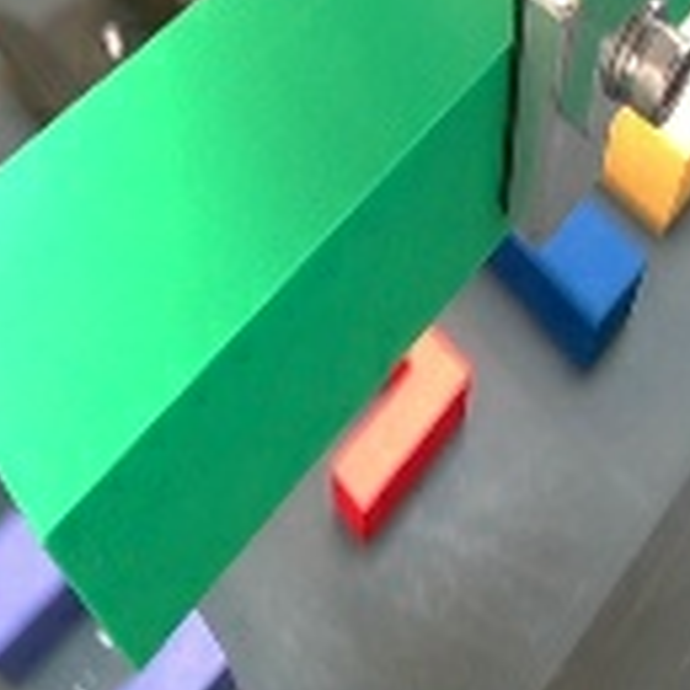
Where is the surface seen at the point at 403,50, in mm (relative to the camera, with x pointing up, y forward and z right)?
(30, 112, 8)

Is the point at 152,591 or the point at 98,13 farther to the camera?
the point at 98,13

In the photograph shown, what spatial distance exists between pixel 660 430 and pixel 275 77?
1.064 feet

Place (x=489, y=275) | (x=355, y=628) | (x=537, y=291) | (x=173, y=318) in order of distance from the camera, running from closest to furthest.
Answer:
(x=173, y=318) → (x=355, y=628) → (x=537, y=291) → (x=489, y=275)

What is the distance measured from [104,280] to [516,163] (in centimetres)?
6.2

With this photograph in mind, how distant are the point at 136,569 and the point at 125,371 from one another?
0.065 feet

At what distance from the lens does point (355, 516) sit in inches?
14.14

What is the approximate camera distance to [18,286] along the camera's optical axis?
0.321 ft

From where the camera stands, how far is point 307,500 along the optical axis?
1.253 ft

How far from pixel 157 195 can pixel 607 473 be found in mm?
318

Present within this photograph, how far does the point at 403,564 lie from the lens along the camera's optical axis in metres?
0.37

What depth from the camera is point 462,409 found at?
0.38 meters

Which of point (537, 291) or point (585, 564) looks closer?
point (585, 564)

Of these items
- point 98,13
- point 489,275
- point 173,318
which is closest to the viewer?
point 173,318

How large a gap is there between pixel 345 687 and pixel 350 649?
0.01 meters

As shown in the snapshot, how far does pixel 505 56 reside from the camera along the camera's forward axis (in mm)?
112

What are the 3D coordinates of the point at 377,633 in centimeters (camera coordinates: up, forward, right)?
(-9.1, 35.8, 1.4)

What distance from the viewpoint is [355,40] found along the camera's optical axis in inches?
4.44

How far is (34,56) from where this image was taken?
46.4cm

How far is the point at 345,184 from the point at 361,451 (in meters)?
0.26

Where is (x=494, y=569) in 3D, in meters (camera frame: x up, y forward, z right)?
(-0.073, 0.366, 0.066)

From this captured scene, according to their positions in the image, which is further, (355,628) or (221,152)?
(355,628)

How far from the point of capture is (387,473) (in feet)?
1.16
